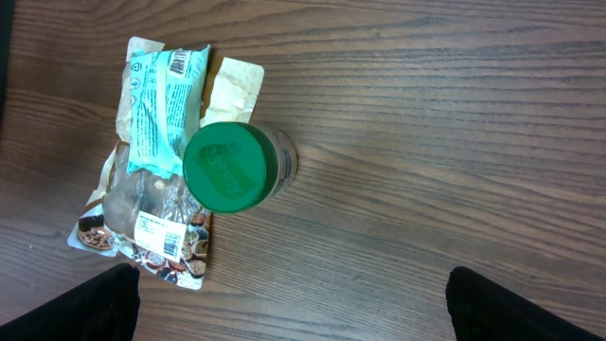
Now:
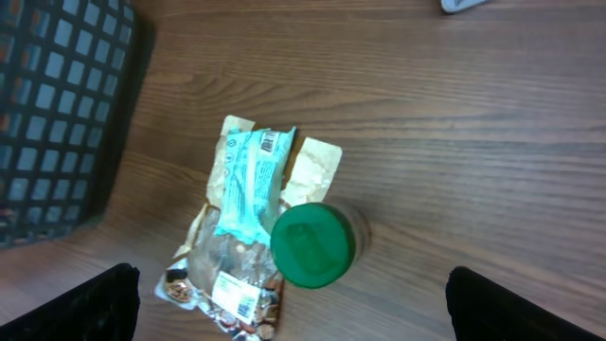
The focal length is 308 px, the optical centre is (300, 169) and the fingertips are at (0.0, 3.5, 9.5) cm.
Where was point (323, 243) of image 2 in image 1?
[240, 163]
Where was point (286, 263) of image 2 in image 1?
[201, 189]
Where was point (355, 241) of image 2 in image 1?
[277, 160]
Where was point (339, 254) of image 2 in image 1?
[258, 173]
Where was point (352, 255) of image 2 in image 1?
[274, 174]
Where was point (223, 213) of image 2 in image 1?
[133, 147]
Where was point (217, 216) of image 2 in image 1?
[128, 151]
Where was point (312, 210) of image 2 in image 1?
[225, 129]
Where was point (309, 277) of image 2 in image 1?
[227, 201]
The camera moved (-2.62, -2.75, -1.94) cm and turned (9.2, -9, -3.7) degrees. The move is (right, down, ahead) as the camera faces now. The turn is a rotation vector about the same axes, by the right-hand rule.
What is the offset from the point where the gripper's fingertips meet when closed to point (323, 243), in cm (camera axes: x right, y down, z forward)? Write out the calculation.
Same point in image 1: (240, 163)
Lens distortion: small
With the camera's turn undone = (240, 163) rotated by (-9.2, 9, 3.7) degrees = (288, 210)
Shift in x = 288 − 323 = -35 px
Pixels from centre = 288 − 300 = -12 px
Depth = (focal length × move right − pixels from centre × move ahead) ÷ shift = (308 × (-2.62) − (-12) × (-1.94)) ÷ (-35) = (-806.96 − 23.28) ÷ (-35) = -830.24 ÷ (-35) = 23.7 cm
Right of the camera = (x − centre x) × depth ÷ focal length = (323 − 300) × 23.7 ÷ 308 = 1.8 cm
Down from the camera = (y − centre y) × depth ÷ focal length = (243 − 169) × 23.7 ÷ 308 = 5.7 cm
Offset = (right, down, depth) − fingertips = (1.8, 5.7, 23.7) − (0.0, 3.5, 9.5) = (1.8, 2.2, 14.2) cm
Between the fingers? no
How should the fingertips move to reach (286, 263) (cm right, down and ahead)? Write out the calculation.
Same point in image 1: (201, 189)
Lens distortion: small
With the camera's turn undone = (201, 189) rotated by (-9.2, 9, 3.7) degrees = (248, 233)
Shift in x = 248 − 286 = -38 px
Pixels from centre = 248 − 300 = -52 px
Depth = (focal length × move right − pixels from centre × move ahead) ÷ shift = (308 × (-2.62) − (-52) × (-1.94)) ÷ (-38) = (-806.96 − 100.88) ÷ (-38) = -907.84 ÷ (-38) = 23.9 cm
Right of the camera = (x − centre x) × depth ÷ focal length = (286 − 300) × 23.9 ÷ 308 = -1.1 cm
Down from the camera = (y − centre y) × depth ÷ focal length = (263 − 169) × 23.9 ÷ 308 = 7.3 cm
Offset = (right, down, depth) − fingertips = (-1.1, 7.3, 23.9) − (0.0, 3.5, 9.5) = (-1.1, 3.8, 14.4) cm
Between the fingers? no
